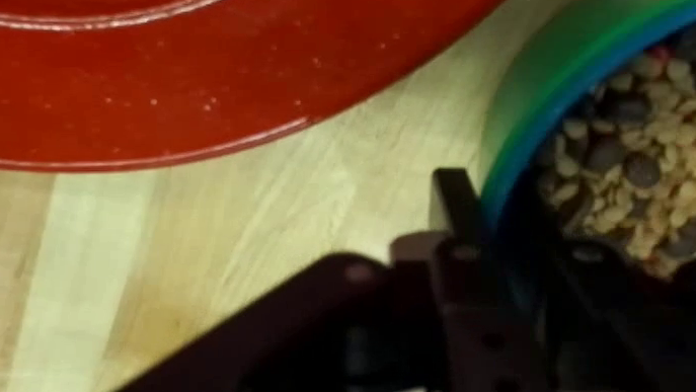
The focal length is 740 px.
In the real scene, pixel (89, 333) and pixel (36, 159) are separated by 8cm, point to point.
Depth comparison of pixel (656, 225) and pixel (168, 29): the farther is pixel (656, 225).
Measured in 3D, the distance from pixel (656, 225) to pixel (261, 126) is 11cm.
The camera's distance to pixel (261, 126) comes out to 17cm.
In camera coordinates, pixel (195, 144) has a depth of 17cm.
